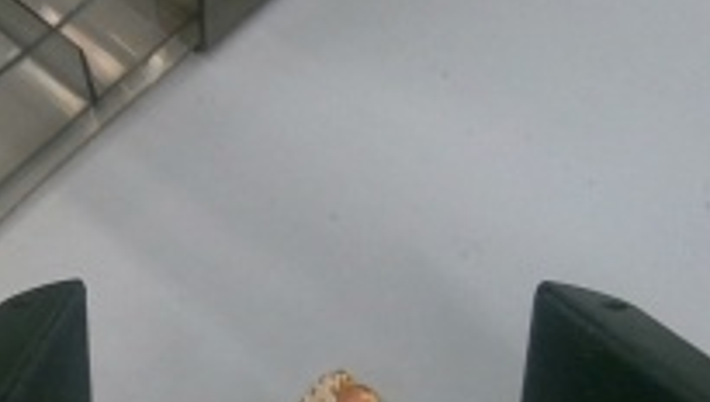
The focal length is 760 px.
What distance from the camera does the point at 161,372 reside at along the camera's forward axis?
5.38 inches

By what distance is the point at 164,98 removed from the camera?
0.554 feet

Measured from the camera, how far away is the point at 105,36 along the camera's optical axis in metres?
0.174

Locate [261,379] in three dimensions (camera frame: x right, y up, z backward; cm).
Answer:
(-1.8, -3.4, -13.9)

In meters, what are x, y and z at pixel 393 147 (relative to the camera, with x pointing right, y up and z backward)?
(0.008, 0.011, -0.172)

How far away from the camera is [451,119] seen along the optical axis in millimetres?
178

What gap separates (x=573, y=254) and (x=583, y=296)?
0.071 metres

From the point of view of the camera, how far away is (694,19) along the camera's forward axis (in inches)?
8.14

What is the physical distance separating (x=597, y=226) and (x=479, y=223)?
25 millimetres

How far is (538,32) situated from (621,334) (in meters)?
0.124

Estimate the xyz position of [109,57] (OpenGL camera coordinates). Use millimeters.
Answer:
(-57, 33, -172)

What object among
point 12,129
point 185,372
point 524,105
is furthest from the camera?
point 524,105

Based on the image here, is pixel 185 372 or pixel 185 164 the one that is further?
pixel 185 164

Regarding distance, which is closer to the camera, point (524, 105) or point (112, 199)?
point (112, 199)

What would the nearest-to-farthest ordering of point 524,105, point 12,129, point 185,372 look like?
1. point 185,372
2. point 12,129
3. point 524,105

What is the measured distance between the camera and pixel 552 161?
17.7 cm

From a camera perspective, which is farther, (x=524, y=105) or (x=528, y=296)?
(x=524, y=105)

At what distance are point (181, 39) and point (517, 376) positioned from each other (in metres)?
0.104

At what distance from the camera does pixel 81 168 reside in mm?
156

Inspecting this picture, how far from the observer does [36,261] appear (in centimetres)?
14.4

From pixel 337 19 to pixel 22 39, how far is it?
75mm

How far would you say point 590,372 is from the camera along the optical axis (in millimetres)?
87

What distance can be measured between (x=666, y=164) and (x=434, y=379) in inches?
2.98
